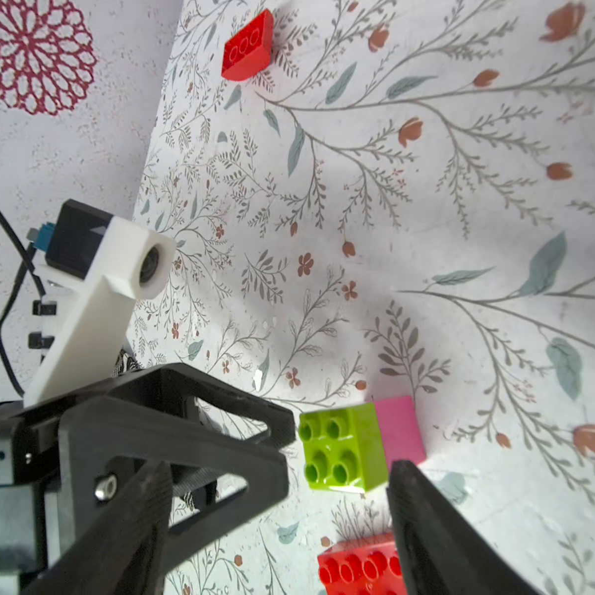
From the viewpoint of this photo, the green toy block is 14.5 cm away.
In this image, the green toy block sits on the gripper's right.
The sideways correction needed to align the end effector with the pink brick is 5.9 cm right.
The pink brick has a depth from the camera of 16.5 cm.
